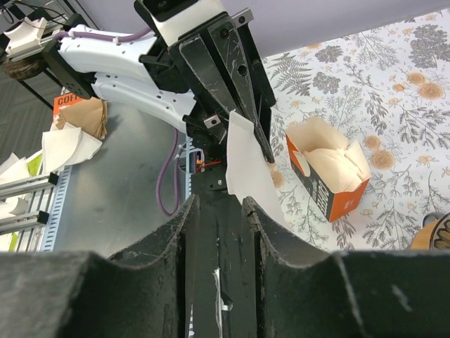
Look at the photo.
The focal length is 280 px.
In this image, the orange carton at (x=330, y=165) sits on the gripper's right.
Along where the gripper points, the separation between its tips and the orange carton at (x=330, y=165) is 19.6 centimetres.
